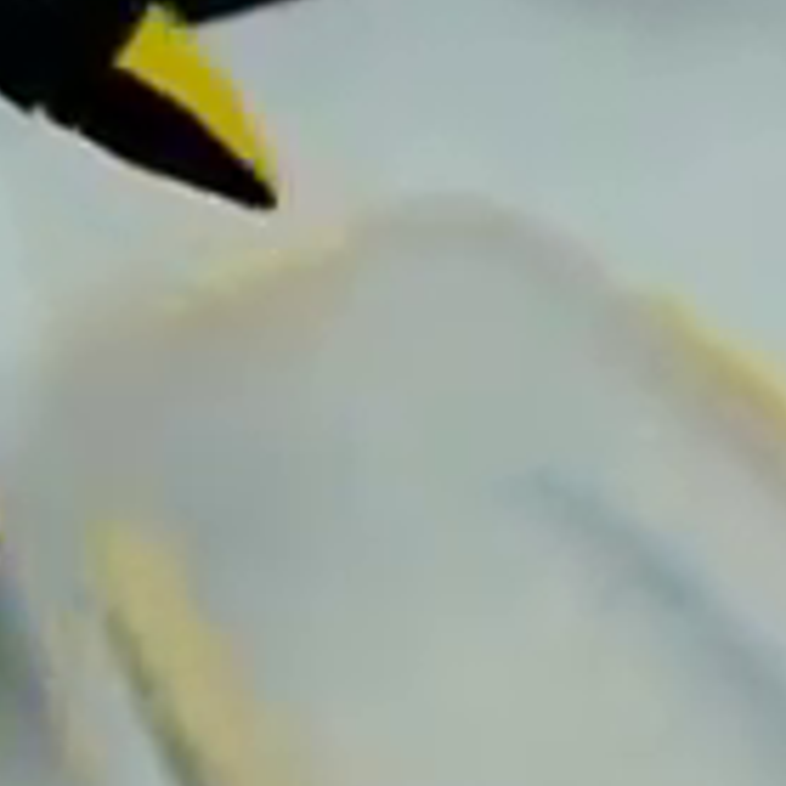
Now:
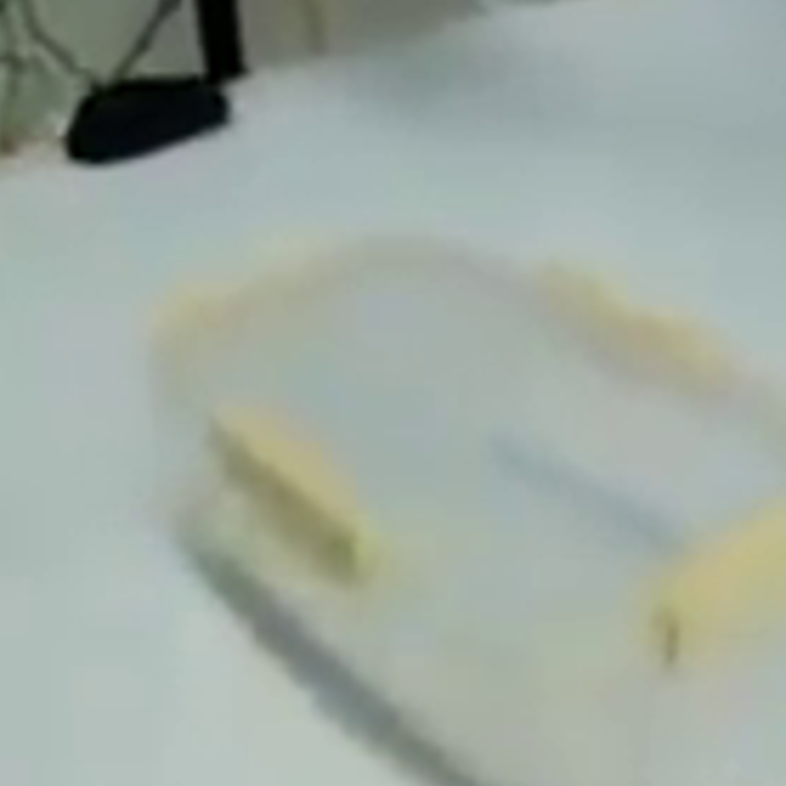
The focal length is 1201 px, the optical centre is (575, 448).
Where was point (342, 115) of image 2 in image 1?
out of view
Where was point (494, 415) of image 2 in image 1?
[574, 451]
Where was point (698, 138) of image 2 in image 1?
out of view
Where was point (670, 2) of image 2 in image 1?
out of view
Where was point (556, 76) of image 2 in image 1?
out of view
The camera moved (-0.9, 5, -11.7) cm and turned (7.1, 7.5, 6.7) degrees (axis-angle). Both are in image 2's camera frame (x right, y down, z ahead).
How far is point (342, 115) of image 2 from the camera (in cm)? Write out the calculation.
Match in image 1: out of view, so can't triangulate
Estimated depth ≈ 65.7 cm
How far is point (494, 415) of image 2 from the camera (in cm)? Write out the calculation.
Match in image 1: (574, 451)
Lens distortion: small
Corrected for the turn = (574, 451) rotated by (-7.1, -7.5, -6.7) degrees = (425, 611)
Disparity in y = 611 - 415 = 196 px
Pixels from centre = 611 - 448 = 163 px
Depth = (focal length · move down - pixels from centre · move ahead) / disparity = (1201 · 5 - 163 · (-11.7)) / 196 = (6005 - (-1907.1)) / 196 = 7912.1 / 196 = 40.4 cm
